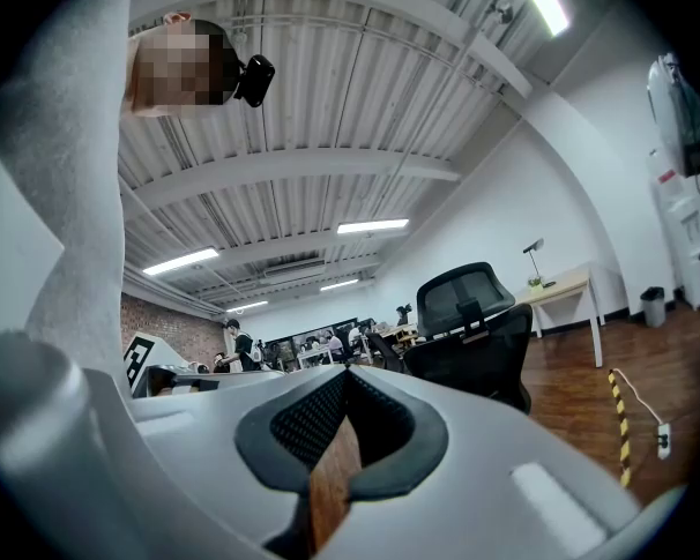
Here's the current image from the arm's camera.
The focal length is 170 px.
Looking through the camera, the surface at (288,283) is about 437 cm away.
In this photo, of the chair @ (475,338) and the surface at (205,173), the more distant one is the surface at (205,173).
Along the camera's viewing axis, the surface at (287,232) is 291 cm out.
The distance from the camera to the surface at (349,273) is 477 cm.
